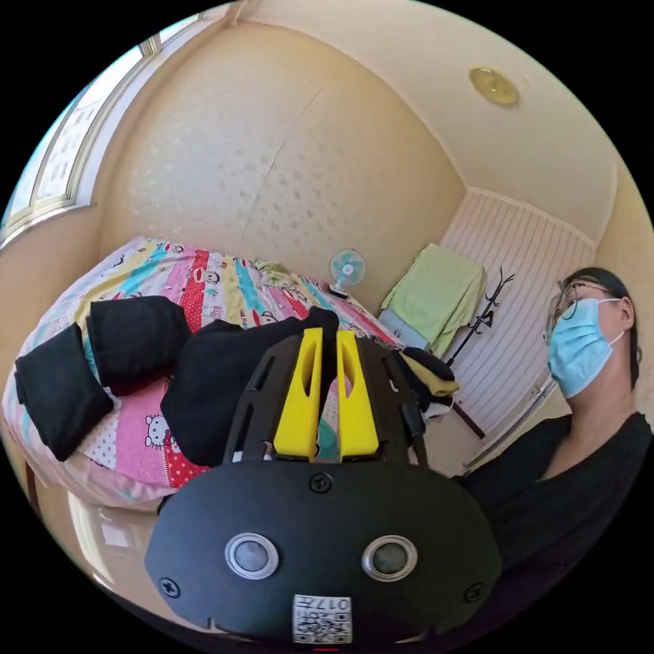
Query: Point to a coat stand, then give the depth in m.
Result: (481, 319), 2.46 metres
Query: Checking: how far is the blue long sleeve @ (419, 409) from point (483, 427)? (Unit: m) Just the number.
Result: Not in frame
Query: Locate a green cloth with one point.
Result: (436, 293)
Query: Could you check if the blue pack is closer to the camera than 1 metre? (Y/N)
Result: Not visible
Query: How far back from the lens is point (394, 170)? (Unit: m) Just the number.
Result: 2.02
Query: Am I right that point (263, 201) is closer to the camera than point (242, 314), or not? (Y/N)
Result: N
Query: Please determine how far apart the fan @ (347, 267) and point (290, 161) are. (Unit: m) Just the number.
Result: 1.42
